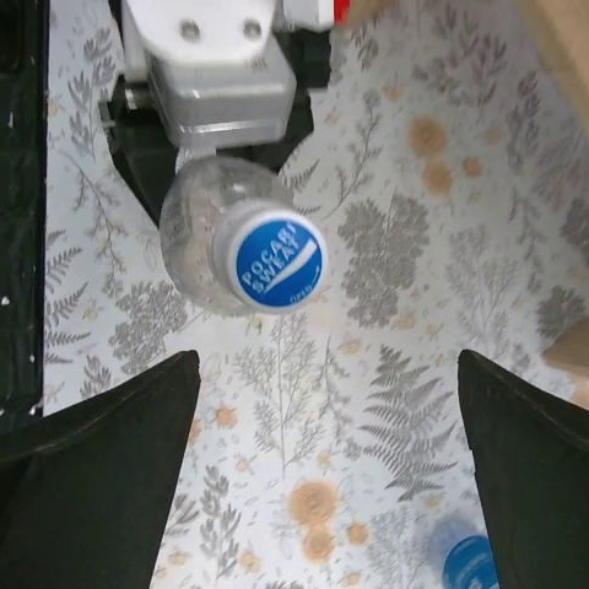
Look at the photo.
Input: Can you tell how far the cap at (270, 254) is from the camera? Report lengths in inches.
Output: I'd estimate 5.1 inches.
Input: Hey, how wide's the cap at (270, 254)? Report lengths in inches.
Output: 1.3 inches
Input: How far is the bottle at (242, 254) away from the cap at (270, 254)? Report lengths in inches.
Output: I'd say 0.3 inches.
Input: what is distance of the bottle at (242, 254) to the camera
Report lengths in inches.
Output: 5.0 inches, roughly.
